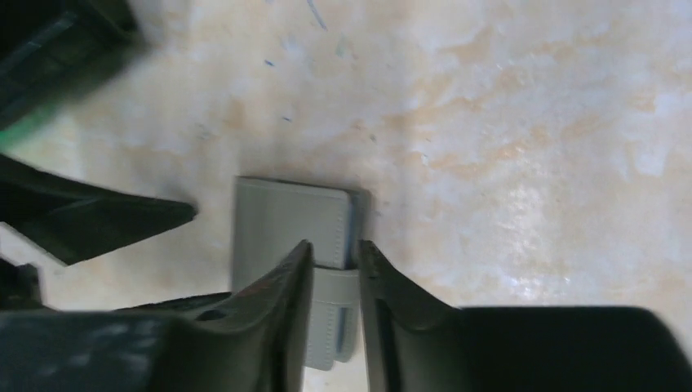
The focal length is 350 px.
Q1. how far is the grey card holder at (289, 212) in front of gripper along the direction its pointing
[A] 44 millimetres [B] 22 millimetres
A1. [A]

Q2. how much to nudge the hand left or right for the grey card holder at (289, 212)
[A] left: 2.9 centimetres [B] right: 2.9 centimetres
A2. [A]

